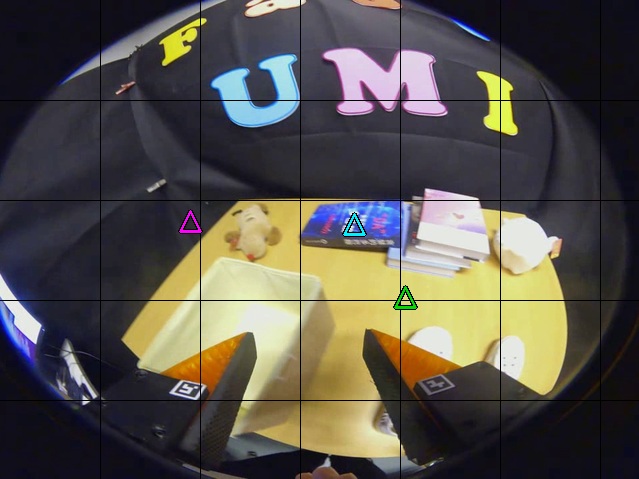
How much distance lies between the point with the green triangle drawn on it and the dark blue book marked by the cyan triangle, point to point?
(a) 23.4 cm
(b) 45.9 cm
(a) 23.4 cm
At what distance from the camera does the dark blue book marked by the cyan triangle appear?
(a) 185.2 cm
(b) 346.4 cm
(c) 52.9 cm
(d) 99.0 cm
(c) 52.9 cm
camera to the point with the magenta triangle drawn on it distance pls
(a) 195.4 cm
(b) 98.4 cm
(b) 98.4 cm
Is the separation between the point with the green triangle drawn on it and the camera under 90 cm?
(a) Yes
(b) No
(a) Yes
